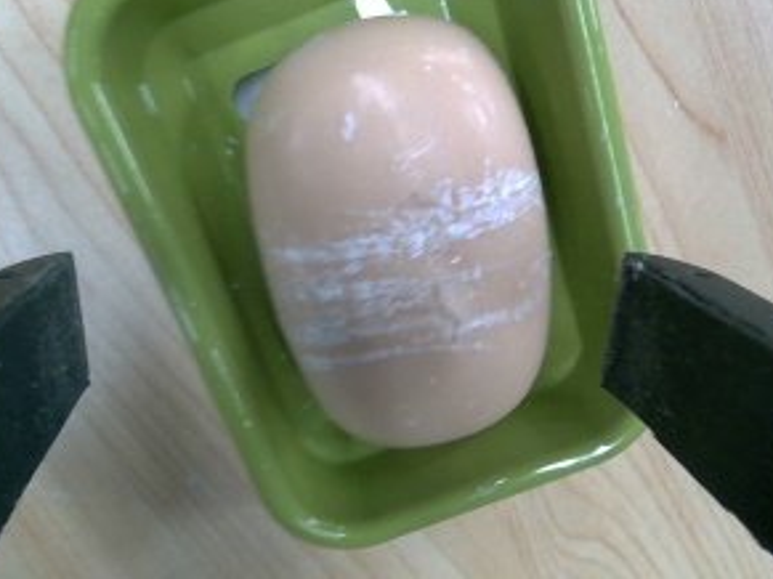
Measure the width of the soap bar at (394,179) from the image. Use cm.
It's about 6 centimeters across.

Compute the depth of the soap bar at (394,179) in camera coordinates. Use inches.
4 inches.

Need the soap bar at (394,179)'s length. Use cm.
I'd say 9 centimeters.

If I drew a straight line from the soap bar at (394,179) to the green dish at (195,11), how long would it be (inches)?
My estimate is 2 inches.

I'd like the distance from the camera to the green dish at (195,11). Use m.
About 0.12 meters.

